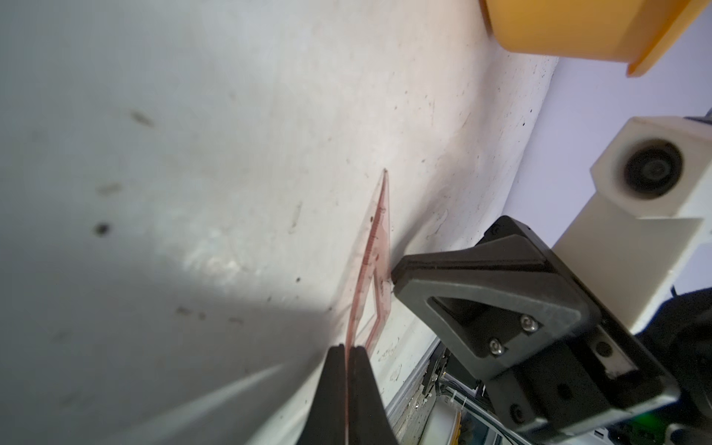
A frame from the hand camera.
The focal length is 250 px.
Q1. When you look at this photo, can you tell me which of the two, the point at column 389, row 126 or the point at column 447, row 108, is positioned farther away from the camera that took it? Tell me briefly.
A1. The point at column 447, row 108.

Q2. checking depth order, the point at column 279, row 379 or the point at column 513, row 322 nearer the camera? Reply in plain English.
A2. The point at column 279, row 379, by the look of it.

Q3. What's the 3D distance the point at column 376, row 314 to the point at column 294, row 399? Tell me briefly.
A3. About 5.4 cm, straight-line.

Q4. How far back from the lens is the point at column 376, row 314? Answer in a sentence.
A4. The camera is 13.0 cm from the point at column 376, row 314.

